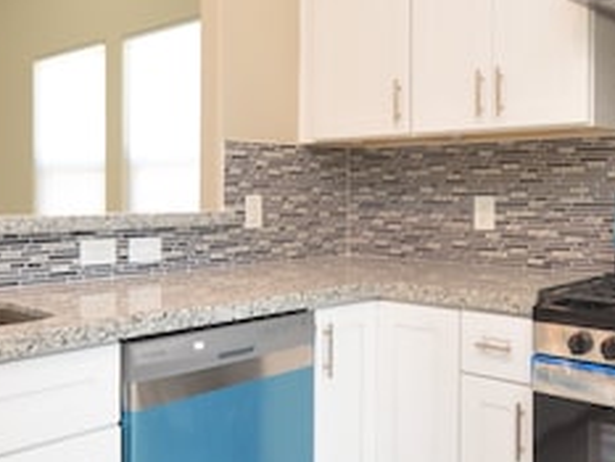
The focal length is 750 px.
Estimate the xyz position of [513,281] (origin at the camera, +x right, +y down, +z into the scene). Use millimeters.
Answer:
(624, 144, 2306)

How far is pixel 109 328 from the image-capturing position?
1599 mm

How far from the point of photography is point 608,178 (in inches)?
94.8

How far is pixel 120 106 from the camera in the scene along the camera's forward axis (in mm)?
4604

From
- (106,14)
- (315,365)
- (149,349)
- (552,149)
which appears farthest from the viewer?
(106,14)

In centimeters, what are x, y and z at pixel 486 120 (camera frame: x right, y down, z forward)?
(56, -35, 233)

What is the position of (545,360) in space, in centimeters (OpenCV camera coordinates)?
(57, 31, 186)

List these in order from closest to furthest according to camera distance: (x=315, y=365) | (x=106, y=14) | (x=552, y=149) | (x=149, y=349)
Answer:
(x=149, y=349) < (x=315, y=365) < (x=552, y=149) < (x=106, y=14)

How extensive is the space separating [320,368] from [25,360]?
865 mm

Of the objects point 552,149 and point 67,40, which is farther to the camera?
point 67,40

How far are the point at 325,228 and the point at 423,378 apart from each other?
37.6 inches

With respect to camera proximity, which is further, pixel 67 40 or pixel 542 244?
pixel 67 40

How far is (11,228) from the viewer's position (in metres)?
2.05

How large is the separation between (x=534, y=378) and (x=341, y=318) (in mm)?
547

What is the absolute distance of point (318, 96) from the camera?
109 inches

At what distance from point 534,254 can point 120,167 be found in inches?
112

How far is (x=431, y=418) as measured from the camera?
2.18m

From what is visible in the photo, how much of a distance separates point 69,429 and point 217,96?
1.36 m

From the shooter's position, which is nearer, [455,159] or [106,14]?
[455,159]

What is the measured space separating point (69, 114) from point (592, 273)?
152 inches

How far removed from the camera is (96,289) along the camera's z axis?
6.95ft

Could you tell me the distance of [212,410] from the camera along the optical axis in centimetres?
182

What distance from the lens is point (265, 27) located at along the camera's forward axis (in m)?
2.70
